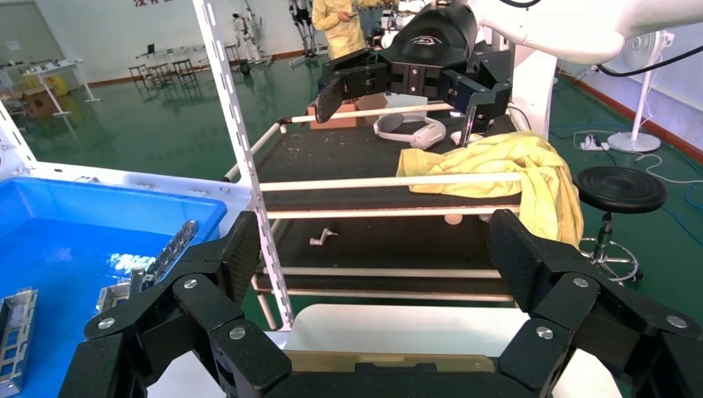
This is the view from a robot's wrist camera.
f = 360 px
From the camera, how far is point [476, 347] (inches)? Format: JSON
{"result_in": 27.6}
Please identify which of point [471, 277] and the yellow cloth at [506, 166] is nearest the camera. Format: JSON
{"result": "yellow cloth at [506, 166]"}
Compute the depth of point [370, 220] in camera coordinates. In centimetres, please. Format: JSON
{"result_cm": 173.4}
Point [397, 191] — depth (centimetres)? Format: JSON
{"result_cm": 121.4}
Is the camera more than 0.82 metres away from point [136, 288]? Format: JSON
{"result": false}
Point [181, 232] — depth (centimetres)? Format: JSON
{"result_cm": 52.0}
